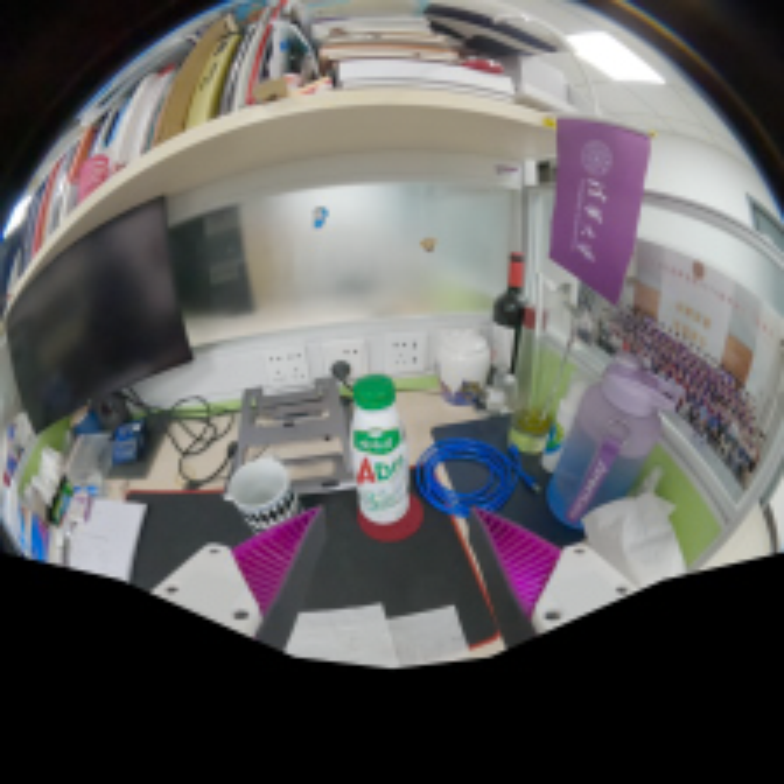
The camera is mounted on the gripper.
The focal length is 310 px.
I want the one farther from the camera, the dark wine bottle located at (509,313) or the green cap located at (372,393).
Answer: dark wine bottle
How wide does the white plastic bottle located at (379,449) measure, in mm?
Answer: 48
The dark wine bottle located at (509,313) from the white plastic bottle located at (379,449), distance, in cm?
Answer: 37.7
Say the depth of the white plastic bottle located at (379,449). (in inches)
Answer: 11.4
